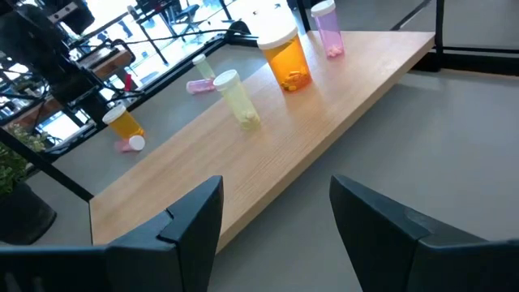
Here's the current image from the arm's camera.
Query: Were the pale bottle at x=237, y=97 swapped with the pink bottle at x=326, y=28, would the pale bottle at x=237, y=97 move toward the right side of the frame?
Result: Yes.
Query: Suppose the image is rotated 180 degrees. Which of the pale bottle at x=237, y=97 or the pink bottle at x=326, y=28 would end up nearer the top edge?
Result: The pale bottle.
Query: Putting the pale bottle at x=237, y=97 and the pink bottle at x=326, y=28 in a lunchbox without changing their sideways order in the image, on which side does the pale bottle at x=237, y=97 end up: left or right?
Result: Left.
Query: If you crop this photo from the bottom edge upward, is the pale bottle at x=237, y=97 the last of the two to be cut away, compared with the pink bottle at x=326, y=28?
Result: No.
